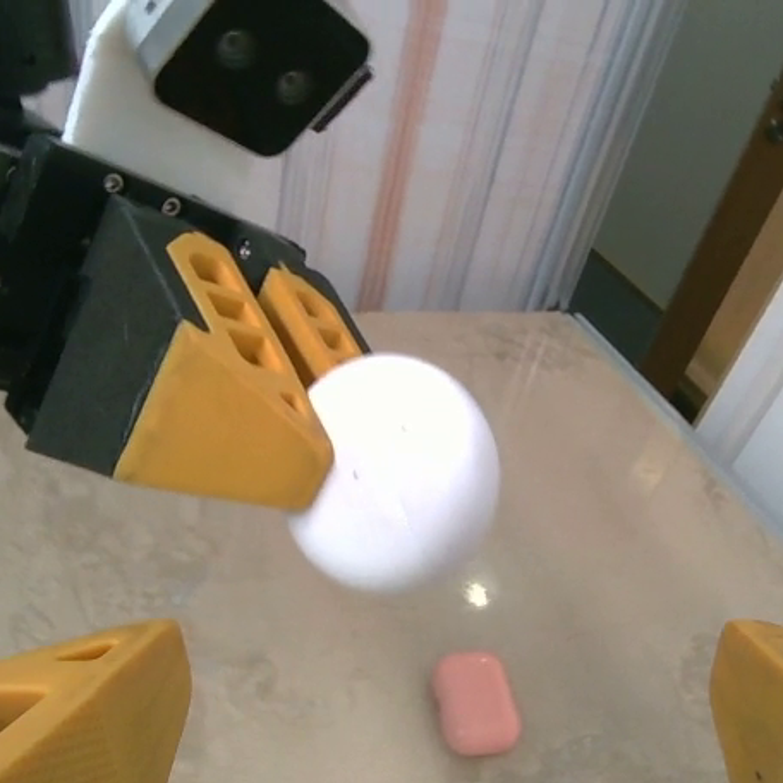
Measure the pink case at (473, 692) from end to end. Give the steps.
Real span ≈ 5.7 cm
Edge pixels: (466, 653), (486, 754)
Span in the image = √((486 − 466)² + (754 − 653)²) = 103 px
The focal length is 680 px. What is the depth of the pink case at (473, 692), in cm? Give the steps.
Distance from the camera = focal length × real span / span in the image = 680 × 5.7 / 103 = 37.6 cm
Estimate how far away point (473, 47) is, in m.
0.680
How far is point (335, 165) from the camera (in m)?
0.704
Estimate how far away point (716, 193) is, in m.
2.591
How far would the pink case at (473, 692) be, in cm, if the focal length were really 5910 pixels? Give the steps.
Distance from the camera = focal length × real span / span in the image = 5910 × 5.7 / 103 = 327.1 cm
